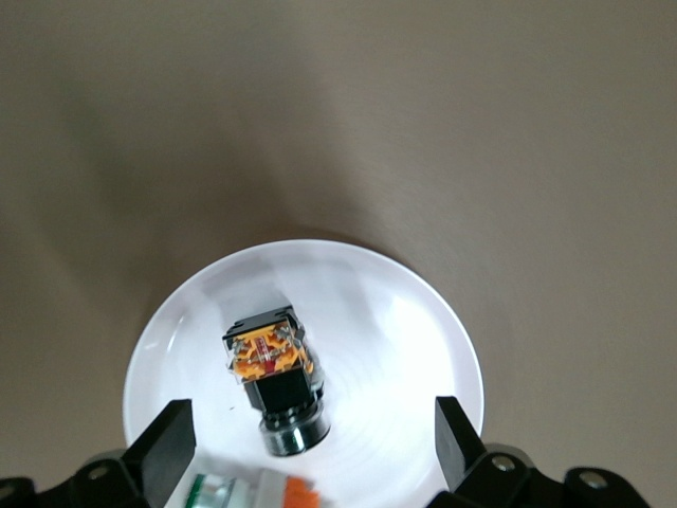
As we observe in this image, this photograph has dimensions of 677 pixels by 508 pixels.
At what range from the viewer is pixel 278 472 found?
9.10 inches

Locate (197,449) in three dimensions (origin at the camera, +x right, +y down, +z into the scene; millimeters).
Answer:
(-80, 108, 226)

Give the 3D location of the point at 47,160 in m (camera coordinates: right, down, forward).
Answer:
(-0.145, -0.047, 0.200)

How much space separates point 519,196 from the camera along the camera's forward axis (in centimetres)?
21.5

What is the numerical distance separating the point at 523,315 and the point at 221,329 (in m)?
0.16

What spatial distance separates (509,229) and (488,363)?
76mm

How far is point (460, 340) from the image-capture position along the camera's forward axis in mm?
211

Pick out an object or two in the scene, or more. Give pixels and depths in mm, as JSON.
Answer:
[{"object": "orange switch", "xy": [274, 376], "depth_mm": 195}, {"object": "pale round plate", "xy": [402, 318], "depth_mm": 217}]

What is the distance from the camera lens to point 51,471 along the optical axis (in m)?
0.23

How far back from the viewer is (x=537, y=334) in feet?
0.75

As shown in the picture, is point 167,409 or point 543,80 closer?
point 167,409

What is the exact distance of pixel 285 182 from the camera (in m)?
0.21

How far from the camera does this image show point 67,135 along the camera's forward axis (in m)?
0.20

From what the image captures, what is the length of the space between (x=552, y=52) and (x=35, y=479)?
36.0 cm

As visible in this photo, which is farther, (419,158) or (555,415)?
(555,415)

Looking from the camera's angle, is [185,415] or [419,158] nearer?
[185,415]

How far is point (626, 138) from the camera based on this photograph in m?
0.21

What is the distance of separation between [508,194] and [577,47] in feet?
0.26
